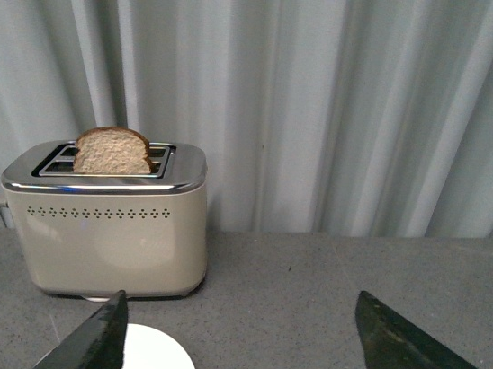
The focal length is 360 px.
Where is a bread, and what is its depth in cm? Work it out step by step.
Location: (110, 150)
Opposite edges: (78, 150), (147, 150)
Span in the image = 147 - 78 = 69 px
Actual span ≈ 8.8 cm
Distance = focal length · actual span / span in the image = 360 · 8.8 / 69 = 45.9 cm
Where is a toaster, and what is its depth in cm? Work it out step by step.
Location: (100, 235)
Opposite edges: (13, 219), (205, 219)
Span in the image = 205 - 13 = 192 px
Actual span ≈ 23.9 cm
Distance = focal length · actual span / span in the image = 360 · 23.9 / 192 = 44.8 cm
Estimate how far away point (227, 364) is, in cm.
41.6
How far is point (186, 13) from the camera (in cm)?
53.3
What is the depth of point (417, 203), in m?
0.632
